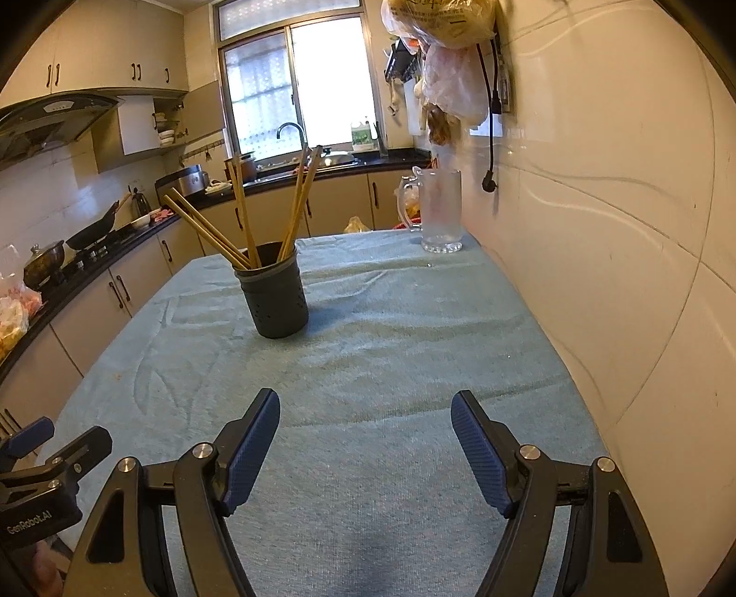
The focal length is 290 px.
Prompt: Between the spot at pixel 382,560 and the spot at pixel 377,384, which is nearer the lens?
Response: the spot at pixel 382,560

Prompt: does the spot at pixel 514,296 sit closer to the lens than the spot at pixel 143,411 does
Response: no

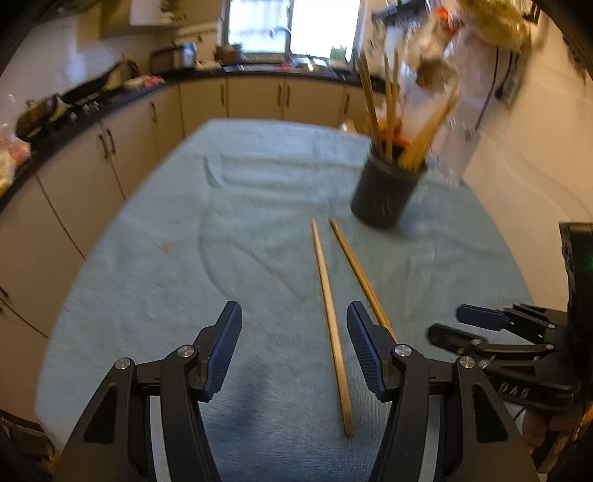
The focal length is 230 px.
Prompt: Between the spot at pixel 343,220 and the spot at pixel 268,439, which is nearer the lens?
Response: the spot at pixel 268,439

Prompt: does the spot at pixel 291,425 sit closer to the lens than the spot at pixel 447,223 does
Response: yes

